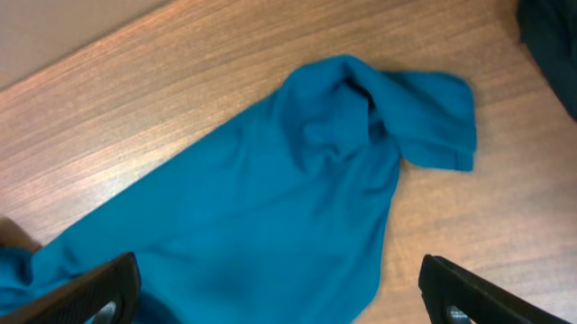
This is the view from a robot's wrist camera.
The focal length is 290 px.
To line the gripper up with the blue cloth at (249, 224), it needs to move 3.8 cm left.
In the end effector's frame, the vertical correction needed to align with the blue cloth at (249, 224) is 11.2 cm down.
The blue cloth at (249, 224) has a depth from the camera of 29.9 cm.
